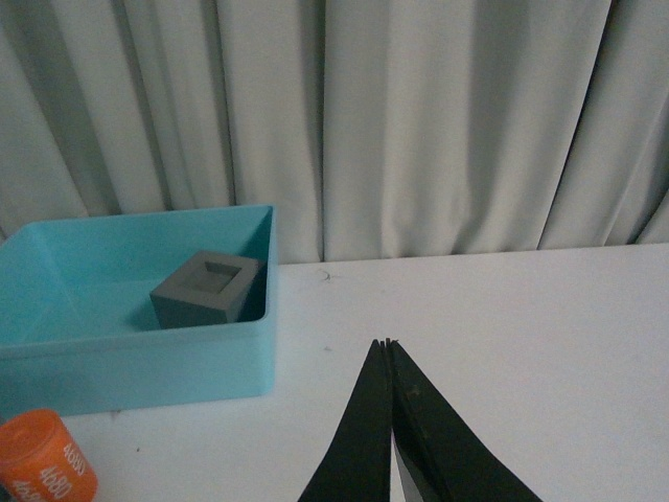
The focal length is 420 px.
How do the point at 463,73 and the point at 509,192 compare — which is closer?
the point at 463,73

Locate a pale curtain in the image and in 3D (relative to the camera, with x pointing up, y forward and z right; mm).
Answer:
[418, 116], at (170, 505, 101)

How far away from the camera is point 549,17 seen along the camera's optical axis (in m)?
0.432

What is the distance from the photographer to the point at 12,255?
49.1 cm

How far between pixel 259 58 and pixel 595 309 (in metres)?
0.499

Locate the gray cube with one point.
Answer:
(205, 292)

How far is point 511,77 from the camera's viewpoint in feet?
1.556

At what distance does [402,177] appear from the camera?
54.9 cm

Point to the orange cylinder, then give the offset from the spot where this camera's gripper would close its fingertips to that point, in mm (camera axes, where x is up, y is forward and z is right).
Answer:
(42,459), offset (-117, 181, -208)

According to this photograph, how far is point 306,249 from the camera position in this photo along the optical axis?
608 mm

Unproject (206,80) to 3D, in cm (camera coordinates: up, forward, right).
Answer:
(19.6, 46.0, -14.3)

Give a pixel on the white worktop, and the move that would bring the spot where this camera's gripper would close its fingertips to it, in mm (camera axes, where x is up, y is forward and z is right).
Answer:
[503,314], offset (-49, 411, 199)

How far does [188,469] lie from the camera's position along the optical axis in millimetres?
353

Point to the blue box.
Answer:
(157,366)

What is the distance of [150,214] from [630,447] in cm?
57.4

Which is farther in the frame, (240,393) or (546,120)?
(546,120)

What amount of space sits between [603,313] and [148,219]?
1.925 ft

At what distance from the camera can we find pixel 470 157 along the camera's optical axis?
54.5cm

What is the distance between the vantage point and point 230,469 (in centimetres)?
35.3

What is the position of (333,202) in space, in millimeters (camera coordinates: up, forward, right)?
(72, 556, -2)

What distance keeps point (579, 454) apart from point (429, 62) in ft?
1.379
